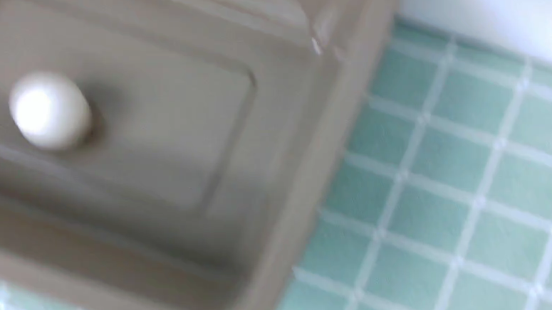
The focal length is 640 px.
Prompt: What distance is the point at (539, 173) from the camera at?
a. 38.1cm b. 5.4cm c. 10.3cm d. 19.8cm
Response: a

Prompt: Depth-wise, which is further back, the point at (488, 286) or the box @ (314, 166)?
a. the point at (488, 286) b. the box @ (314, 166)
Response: a

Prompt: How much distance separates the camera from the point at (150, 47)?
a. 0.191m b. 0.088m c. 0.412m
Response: c

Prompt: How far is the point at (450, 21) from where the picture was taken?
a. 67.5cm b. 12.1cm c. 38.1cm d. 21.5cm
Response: c

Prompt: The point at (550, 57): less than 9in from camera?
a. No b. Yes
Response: a

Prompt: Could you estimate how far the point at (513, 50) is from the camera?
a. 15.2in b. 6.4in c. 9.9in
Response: a

